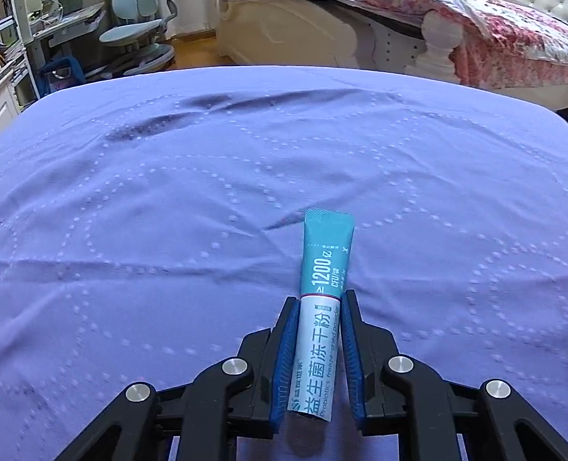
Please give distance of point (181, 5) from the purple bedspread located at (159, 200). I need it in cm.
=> 272.3
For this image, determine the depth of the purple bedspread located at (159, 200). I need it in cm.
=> 18.9
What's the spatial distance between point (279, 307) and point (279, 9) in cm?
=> 134.4
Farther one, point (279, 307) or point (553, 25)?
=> point (553, 25)
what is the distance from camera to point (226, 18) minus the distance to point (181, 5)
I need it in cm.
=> -37.3
